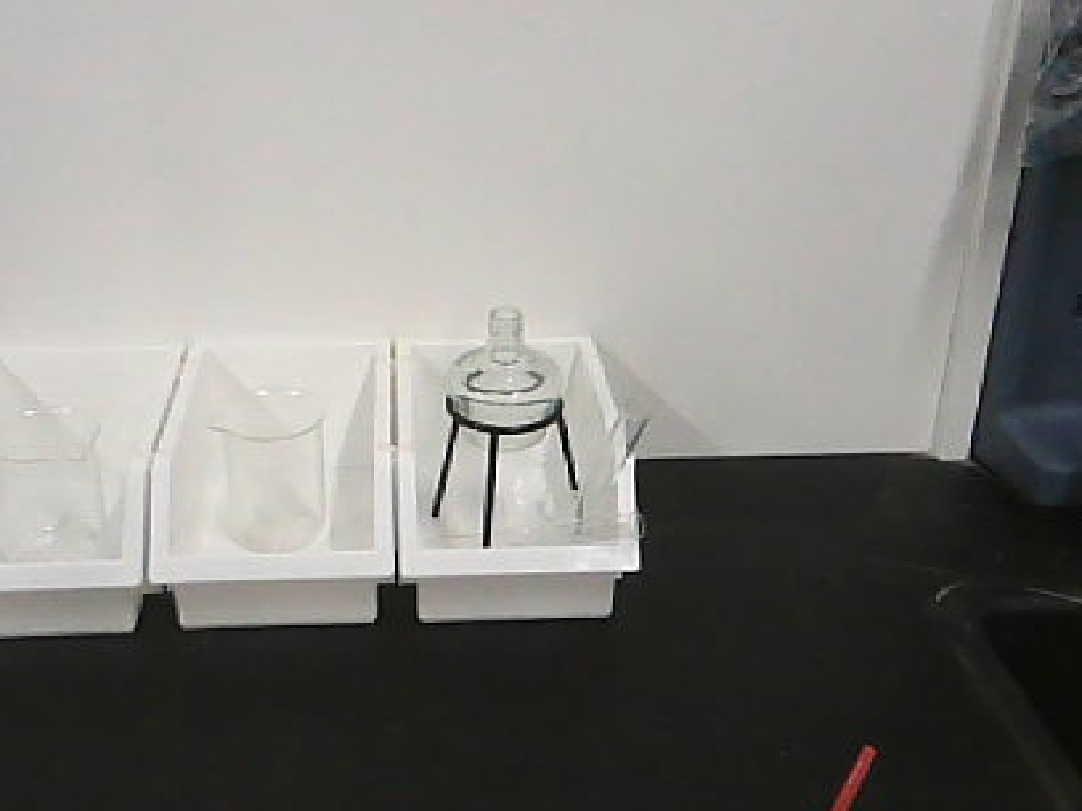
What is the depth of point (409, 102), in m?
0.94
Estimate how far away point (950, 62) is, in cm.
96.1
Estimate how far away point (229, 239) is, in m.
0.97
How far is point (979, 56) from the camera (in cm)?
95.6
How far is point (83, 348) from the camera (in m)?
0.99
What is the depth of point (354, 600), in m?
0.85
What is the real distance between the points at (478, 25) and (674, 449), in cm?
37.5
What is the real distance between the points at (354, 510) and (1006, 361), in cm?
52.3
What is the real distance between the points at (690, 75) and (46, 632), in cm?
59.0
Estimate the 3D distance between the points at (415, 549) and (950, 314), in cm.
49.0
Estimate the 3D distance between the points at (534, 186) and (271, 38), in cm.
21.8
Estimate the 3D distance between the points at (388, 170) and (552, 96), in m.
0.13
